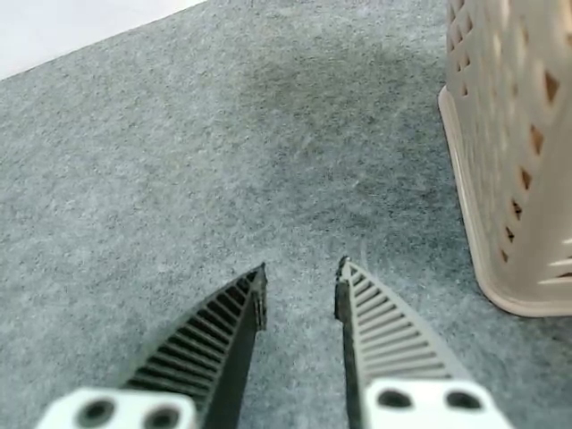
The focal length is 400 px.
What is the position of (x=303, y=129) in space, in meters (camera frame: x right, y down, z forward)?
(0.011, -0.052, 0.247)

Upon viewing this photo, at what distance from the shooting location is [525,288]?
144 millimetres

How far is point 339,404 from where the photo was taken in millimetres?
159

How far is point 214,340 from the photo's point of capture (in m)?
0.097

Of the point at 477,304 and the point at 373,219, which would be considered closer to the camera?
the point at 477,304

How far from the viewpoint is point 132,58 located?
356mm

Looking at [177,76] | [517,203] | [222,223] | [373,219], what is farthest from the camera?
[177,76]

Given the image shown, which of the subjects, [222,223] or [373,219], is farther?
[222,223]

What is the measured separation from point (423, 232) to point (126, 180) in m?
0.193

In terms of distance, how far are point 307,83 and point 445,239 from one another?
0.469ft

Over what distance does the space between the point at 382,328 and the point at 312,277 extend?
0.098m

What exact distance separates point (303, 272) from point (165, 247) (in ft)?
0.278

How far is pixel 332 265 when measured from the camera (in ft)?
0.633

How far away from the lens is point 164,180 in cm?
26.0

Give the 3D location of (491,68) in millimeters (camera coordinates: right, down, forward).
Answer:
(65, -46, 129)

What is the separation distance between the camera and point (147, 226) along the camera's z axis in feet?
0.797

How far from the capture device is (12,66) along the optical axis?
398 mm

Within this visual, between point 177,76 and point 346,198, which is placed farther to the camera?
point 177,76

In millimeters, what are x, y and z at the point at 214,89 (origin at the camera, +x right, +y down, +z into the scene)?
(-52, -91, 296)

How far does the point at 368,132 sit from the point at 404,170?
0.112 ft

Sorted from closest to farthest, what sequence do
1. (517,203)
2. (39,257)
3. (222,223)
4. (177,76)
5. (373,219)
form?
(517,203) < (373,219) < (222,223) < (39,257) < (177,76)

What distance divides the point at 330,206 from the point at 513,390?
0.111 meters

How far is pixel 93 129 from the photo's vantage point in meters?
0.315
